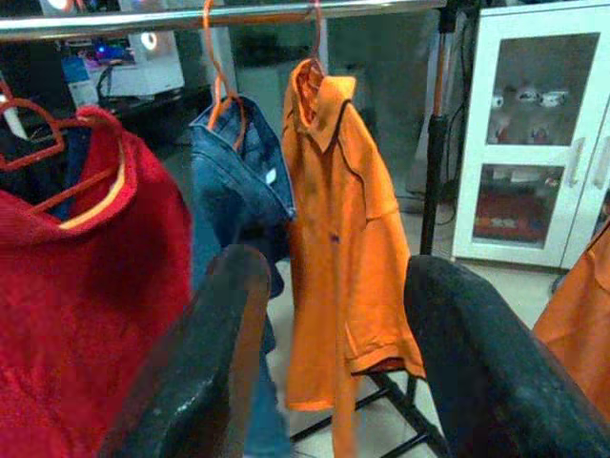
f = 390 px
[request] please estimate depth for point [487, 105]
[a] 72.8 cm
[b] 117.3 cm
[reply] b
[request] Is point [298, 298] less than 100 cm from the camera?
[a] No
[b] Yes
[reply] b
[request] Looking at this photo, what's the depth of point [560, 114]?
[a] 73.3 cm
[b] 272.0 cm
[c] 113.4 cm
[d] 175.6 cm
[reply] c
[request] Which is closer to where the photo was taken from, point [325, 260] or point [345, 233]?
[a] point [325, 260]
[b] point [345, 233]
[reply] b
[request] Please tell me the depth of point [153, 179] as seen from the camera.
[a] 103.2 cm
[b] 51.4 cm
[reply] b
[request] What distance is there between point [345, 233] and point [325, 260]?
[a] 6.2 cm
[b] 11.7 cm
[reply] b
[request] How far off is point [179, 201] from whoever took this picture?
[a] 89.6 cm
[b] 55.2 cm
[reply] b
